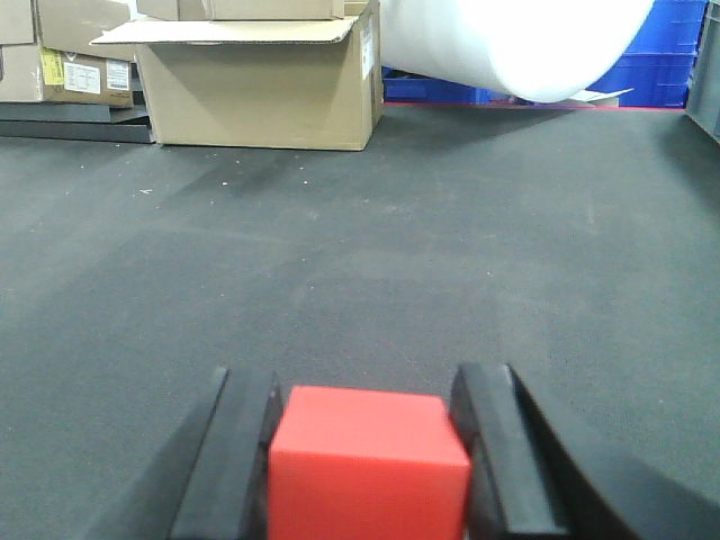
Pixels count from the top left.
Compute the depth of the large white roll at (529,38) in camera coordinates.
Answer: 102.4 centimetres
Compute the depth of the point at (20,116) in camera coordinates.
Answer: 125.8 centimetres
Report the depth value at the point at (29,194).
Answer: 98.6 centimetres
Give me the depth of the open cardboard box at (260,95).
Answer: 106.8 centimetres
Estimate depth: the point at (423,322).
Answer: 58.8 centimetres
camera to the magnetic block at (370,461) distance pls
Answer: 8.8 centimetres
